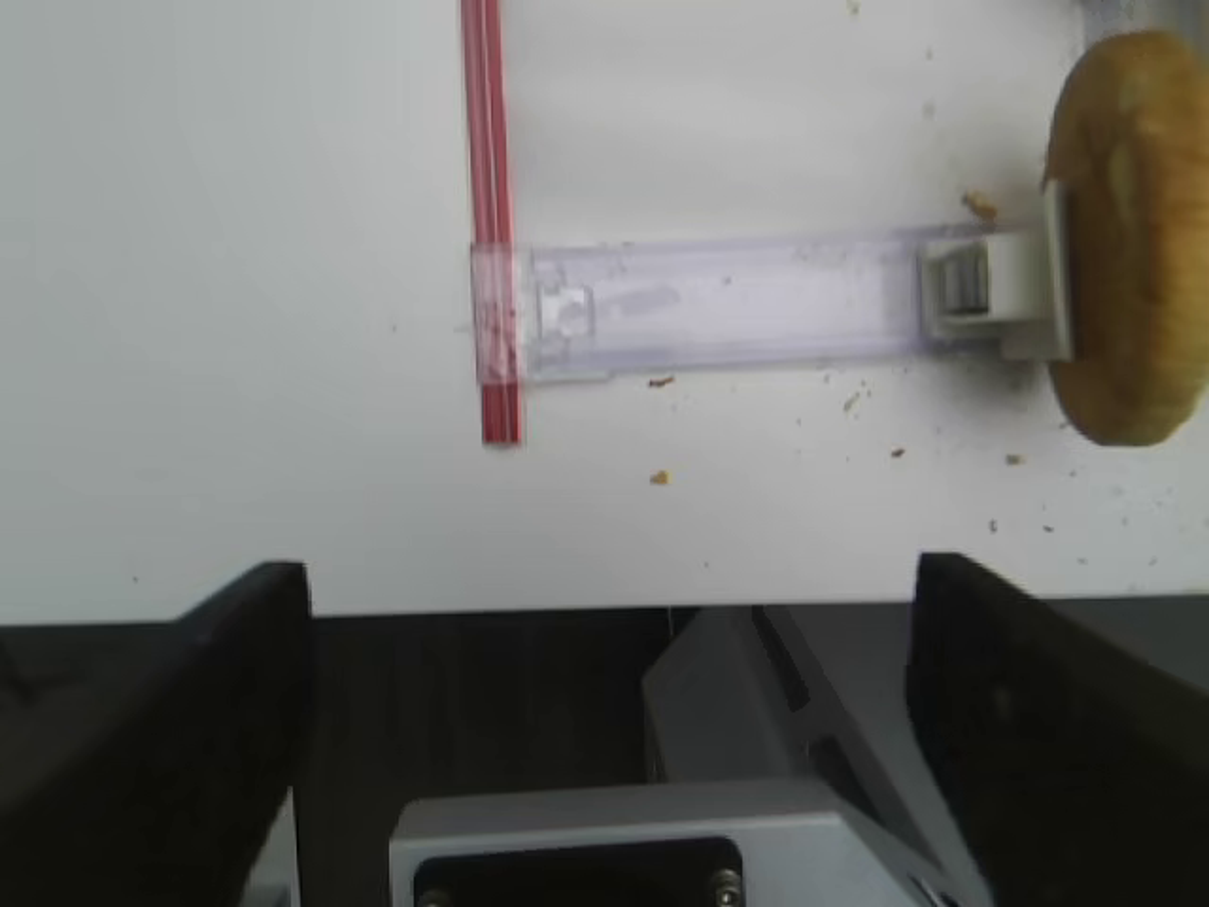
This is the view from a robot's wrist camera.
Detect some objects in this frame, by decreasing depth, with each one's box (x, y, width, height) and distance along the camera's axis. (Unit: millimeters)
1. clear plastic strip: [472, 227, 510, 157]; 255 mm
2. red stick: [461, 0, 60, 446]; 254 mm
3. brown crumb: [962, 191, 37, 34]; 251 mm
4. white plastic clip: [922, 181, 151, 180]; 208 mm
5. brown bread bun: [1047, 32, 162, 414]; 172 mm

